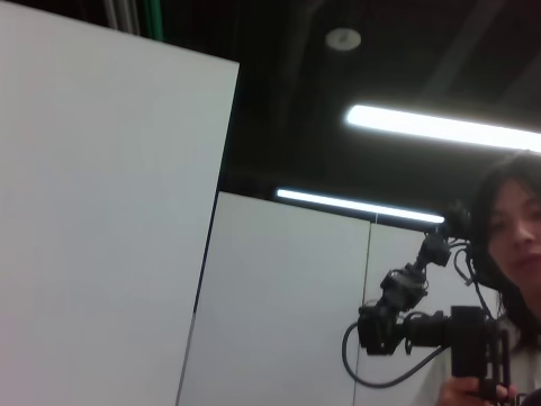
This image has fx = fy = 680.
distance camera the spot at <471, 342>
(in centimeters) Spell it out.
Eighty-nine centimetres.
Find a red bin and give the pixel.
No red bin in this image.
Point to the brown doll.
Not found.
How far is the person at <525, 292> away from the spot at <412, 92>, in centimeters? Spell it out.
Two hundred sixty-seven centimetres.
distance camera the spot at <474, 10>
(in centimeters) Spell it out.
Two hundred ninety centimetres.
